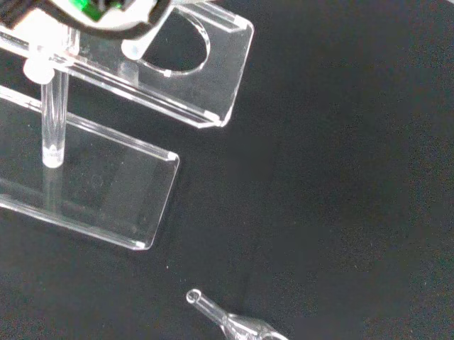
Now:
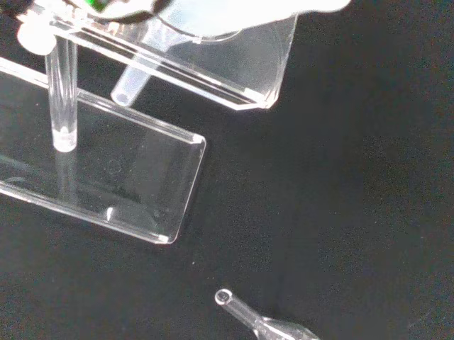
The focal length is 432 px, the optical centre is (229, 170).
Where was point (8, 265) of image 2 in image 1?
[1, 267]
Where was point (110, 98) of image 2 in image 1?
[94, 120]
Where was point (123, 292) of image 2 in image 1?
[104, 292]
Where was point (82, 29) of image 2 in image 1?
[74, 64]
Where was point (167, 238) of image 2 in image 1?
[143, 244]
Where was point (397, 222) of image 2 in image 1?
[350, 231]
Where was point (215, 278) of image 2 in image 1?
[187, 279]
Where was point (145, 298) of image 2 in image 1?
[123, 297]
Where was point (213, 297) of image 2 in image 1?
[184, 296]
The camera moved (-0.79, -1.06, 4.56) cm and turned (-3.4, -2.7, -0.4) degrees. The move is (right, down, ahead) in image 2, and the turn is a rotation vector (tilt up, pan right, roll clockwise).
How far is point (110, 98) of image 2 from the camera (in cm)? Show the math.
Same point in image 1: (94, 120)
Lens distortion: small
Corrected for the turn = (94, 120) rotated by (3.4, 2.7, 0.4) degrees = (115, 94)
Disparity in x = 115 - 110 = 5 px, too small to triangulate
Depth ~ 35.7 cm
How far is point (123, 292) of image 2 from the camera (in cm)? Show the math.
Same point in image 1: (104, 292)
Lens distortion: small
Corrected for the turn = (104, 292) rotated by (3.4, 2.7, 0.4) degrees = (127, 263)
Disparity in y = 263 - 292 = -29 px
Pixels from centre = 263 - 170 = 93 px
Depth = (focal length * move down - pixels from centre * move ahead) / disparity = (432 * (-1.06) - 93 * 4.56) / (-29) = (-457.92 - 424.08) / (-29) = -882 / (-29) = 30.4 cm
